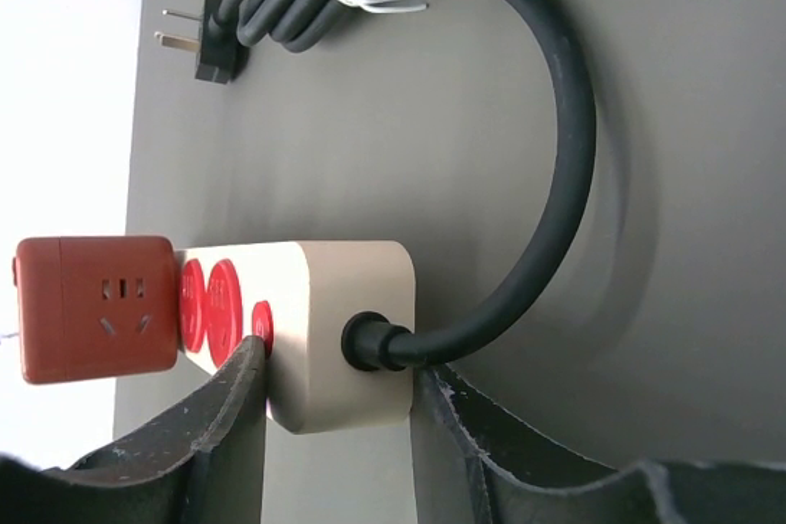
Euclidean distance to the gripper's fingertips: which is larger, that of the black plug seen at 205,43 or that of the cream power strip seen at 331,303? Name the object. The black plug
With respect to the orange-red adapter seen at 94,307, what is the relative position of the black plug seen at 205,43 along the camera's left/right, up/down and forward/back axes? Right: 25 millimetres, then up: 124 millimetres, then forward: 61 millimetres
